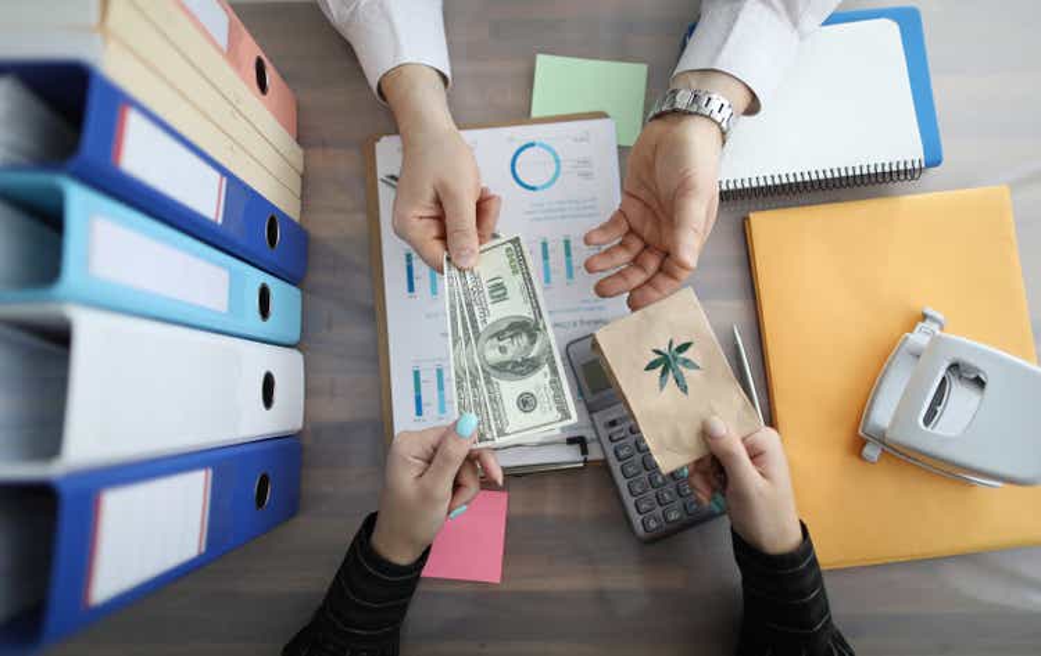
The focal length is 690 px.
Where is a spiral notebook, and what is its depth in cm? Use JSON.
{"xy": [841, 113], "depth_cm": 61.0}
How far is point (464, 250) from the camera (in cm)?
55.5
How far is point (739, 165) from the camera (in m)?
0.605
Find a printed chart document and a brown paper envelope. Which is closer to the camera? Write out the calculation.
Printed chart document: pixel (551, 235), depth: about 63.1 cm
Brown paper envelope: pixel (693, 366), depth: about 52.5 cm
Compare the depths: 52.5 < 63.1
Closer to the camera: brown paper envelope
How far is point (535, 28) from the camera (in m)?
0.660
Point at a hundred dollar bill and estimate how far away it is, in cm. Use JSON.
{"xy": [507, 348], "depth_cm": 57.3}
